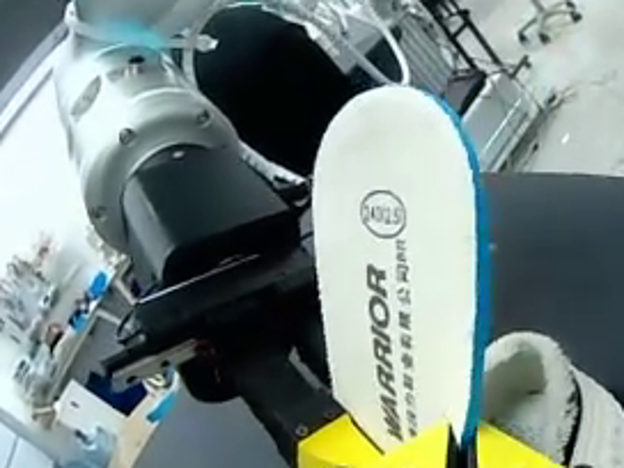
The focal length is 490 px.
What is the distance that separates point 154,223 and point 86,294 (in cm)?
462.7

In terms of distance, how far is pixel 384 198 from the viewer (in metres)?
0.108

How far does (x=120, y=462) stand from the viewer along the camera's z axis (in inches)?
57.34

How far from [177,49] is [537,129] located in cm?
183.8

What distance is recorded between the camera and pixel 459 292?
0.309 feet

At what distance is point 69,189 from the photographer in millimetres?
4240

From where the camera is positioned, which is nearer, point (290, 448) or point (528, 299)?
point (290, 448)

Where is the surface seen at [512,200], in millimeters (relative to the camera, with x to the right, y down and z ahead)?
(135, -24, 308)

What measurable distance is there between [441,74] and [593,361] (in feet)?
6.087

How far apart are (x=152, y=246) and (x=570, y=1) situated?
117.56 inches

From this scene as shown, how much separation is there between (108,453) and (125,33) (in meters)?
3.456

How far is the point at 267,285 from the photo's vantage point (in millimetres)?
182

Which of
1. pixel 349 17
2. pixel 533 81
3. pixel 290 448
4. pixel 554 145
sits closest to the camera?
pixel 290 448

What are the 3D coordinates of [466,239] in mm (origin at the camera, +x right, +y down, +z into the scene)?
(30, 1, 91)

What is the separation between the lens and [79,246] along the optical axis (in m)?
4.307

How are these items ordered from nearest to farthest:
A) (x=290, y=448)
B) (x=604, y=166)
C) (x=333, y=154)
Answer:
(x=333, y=154) < (x=290, y=448) < (x=604, y=166)

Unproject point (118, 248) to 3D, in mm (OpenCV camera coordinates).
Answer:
(-109, 7, 255)

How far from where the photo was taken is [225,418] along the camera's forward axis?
0.449 m

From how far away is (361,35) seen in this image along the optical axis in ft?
6.087

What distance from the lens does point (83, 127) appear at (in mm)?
258

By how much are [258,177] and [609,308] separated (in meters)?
0.174

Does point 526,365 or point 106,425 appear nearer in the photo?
point 526,365

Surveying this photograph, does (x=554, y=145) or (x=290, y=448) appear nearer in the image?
(x=290, y=448)
